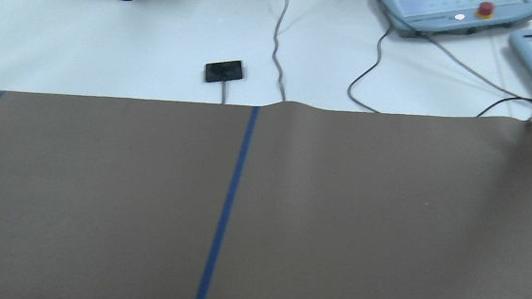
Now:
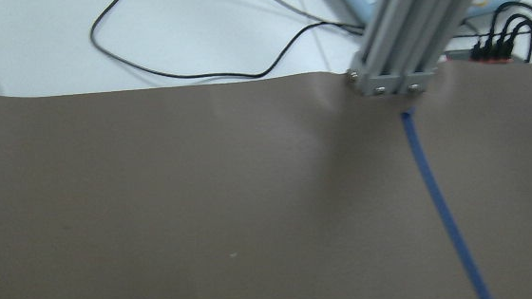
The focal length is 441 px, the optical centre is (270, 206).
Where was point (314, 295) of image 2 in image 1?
[354, 258]
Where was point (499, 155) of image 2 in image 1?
[500, 200]
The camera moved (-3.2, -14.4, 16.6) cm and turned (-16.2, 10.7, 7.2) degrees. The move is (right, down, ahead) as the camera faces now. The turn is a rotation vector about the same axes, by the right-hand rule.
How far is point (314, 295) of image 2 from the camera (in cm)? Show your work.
Match in image 1: (354, 258)
Lens distortion: small
Without the rotation = (354, 258) rotated by (16.2, -10.7, -7.2) degrees = (269, 127)
Disparity in y = 127 − 295 = -168 px
Pixels from centre = 127 − 206 = -79 px
Depth = (focal length × move down − pixels from centre × move ahead) / disparity = (441 × (-14.4) − (-79) × 16.6) / (-168) = (-6350.4 − (-1311.4)) / (-168) = -5039 / (-168) = 30.0 cm
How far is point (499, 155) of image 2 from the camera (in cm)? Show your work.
Match in image 1: (500, 200)
Lens distortion: small
Without the rotation = (500, 200) rotated by (16.2, -10.7, -7.2) degrees = (402, 53)
Disparity in y = 53 − 155 = -102 px
Pixels from centre = 53 − 206 = -153 px
Depth = (focal length × move down − pixels from centre × move ahead) / disparity = (441 × (-14.4) − (-153) × 16.6) / (-102) = (-6350.4 − (-2539.8)) / (-102) = -3810.6 / (-102) = 37.4 cm
